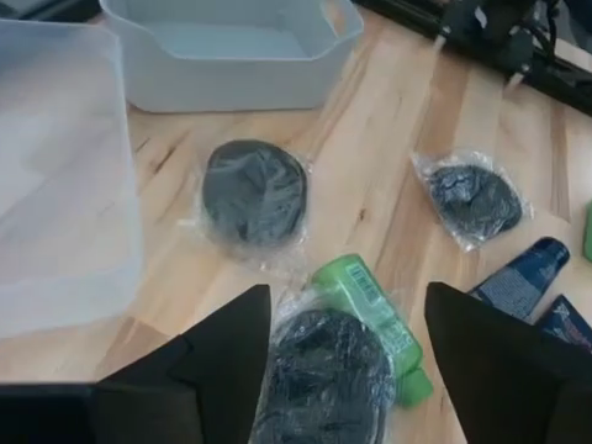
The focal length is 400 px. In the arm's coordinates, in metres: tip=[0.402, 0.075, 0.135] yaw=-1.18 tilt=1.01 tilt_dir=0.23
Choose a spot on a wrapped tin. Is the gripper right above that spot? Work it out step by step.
Wrapped tin: pixel (321, 369)
Where the gripper would land: (277, 403)
Gap right in the picture ≈ 0.022 m
Gap up in the picture ≈ 0.018 m
Picture right, in the arm's axes = (cos(yaw), sin(yaw)) = (cos(-1.18), sin(-1.18)) = (0.381, -0.925)
Picture up, in the arm's axes = (-sin(yaw), cos(yaw)) = (0.925, 0.381)
Move = gap right · picture right + gap up · picture up = 0.022 · (0.381, -0.925) + 0.018 · (0.925, 0.381) = (0.025, -0.013) m
Goal = tip + move = (0.402, 0.075) + (0.025, -0.013) = (0.427, 0.062) m
Distance to move = √(0.025² + (-0.013)²) = 0.028 m
Lined up (within 0.02 m)? 0.028 ≥ 0.02, so no
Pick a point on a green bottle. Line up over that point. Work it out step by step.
Green bottle: pixel (366, 307)
Where the gripper would land: (277, 403)
Gap right in the picture ≈ 0.050 m
Gap up in the picture ≈ 0.055 m
Picture right, in the arm's axes = (cos(yaw), sin(yaw)) = (cos(-1.18), sin(-1.18)) = (0.381, -0.925)
Picture up, in the arm's axes = (-sin(yaw), cos(yaw)) = (0.925, 0.381)
Move = gap right · picture right + gap up · picture up = 0.050 · (0.381, -0.925) + 0.055 · (0.925, 0.381) = (0.070, -0.025) m
Goal = tip + move = (0.402, 0.075) + (0.070, -0.025) = (0.472, 0.050) m
Distance to move = √(0.070² + (-0.025)²) = 0.074 m
Lined up to begin with (within 0.02 m)? 0.074 ≥ 0.02, so no
